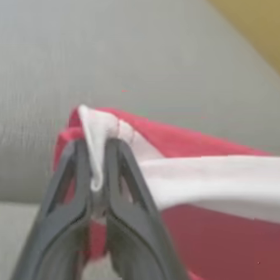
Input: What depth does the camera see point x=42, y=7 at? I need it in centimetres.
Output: 57.6 cm
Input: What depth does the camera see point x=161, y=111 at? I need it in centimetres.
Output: 47.6 cm
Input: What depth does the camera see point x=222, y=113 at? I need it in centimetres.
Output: 51.9 cm
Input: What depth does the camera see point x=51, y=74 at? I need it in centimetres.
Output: 45.3 cm
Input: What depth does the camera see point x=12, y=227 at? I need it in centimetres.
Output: 27.5 cm
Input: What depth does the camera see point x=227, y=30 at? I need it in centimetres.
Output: 79.9 cm
